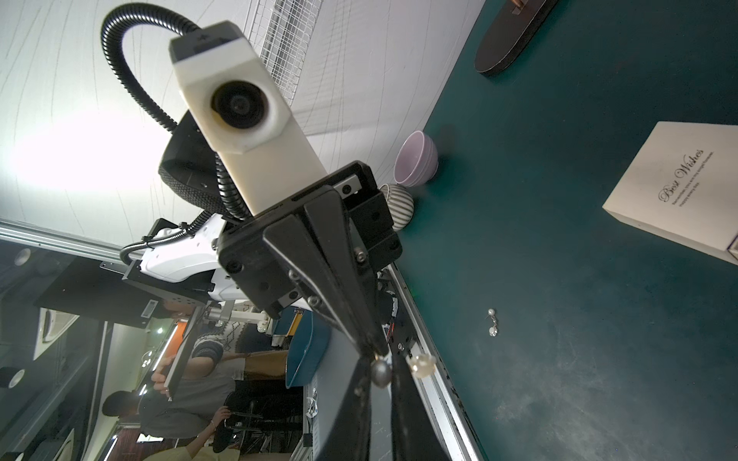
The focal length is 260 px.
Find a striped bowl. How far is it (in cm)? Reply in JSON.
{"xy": [399, 204], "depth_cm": 53.9}
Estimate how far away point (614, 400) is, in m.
0.216
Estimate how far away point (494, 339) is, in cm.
32.2
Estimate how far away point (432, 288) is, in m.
0.448
